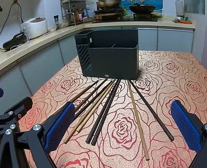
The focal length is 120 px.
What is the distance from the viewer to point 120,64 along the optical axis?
1.235ft

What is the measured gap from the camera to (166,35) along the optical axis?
96.4 cm

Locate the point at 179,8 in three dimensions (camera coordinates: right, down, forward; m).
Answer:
(0.941, -0.958, 1.053)

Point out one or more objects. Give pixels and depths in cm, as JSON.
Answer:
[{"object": "holder", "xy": [110, 57], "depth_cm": 37.4}]

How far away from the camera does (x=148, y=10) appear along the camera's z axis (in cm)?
107.1

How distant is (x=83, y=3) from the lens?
5.016ft

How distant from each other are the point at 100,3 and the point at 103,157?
1.473 meters

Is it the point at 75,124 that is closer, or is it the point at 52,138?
the point at 52,138

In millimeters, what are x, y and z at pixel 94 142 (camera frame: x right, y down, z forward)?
(-23, 121, 225)

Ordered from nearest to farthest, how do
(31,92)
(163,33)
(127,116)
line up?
(127,116), (31,92), (163,33)

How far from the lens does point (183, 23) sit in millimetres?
883

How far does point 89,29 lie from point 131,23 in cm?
49.0

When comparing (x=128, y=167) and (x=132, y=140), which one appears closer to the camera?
(x=128, y=167)

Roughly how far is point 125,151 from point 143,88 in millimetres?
207

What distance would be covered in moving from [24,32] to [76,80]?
1.043 meters

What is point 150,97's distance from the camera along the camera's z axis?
0.310 meters

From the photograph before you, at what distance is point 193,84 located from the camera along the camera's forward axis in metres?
0.313

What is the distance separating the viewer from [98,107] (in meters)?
0.317
